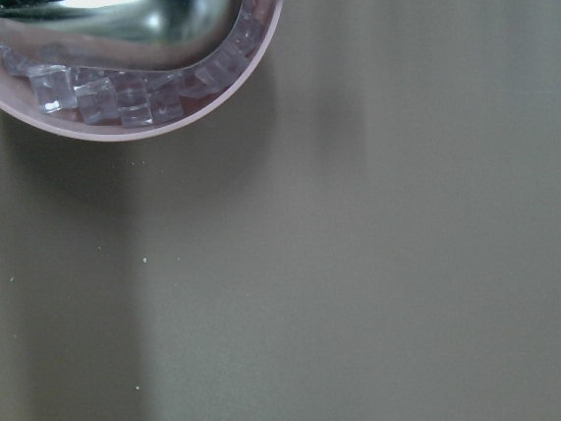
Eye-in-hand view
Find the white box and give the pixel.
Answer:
I don't see any white box in this image.
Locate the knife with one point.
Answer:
This photo doesn't show any knife.
How far from the camera would you say the spot at (432, 406) is? Use a full sentence.
Answer:
The camera sees the spot at (432, 406) at a depth of 38.4 centimeters.
quick q: the pink ice bowl @ (120, 109) farther from cam than the spot at (508, 106)? Yes or no?
Answer:
No
